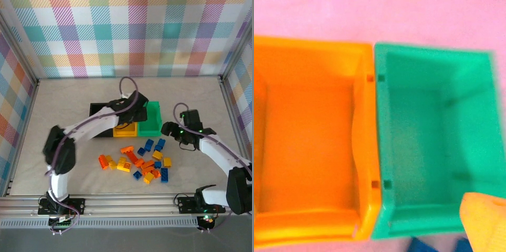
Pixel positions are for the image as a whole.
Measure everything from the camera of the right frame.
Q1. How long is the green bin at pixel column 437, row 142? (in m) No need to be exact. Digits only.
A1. 0.18

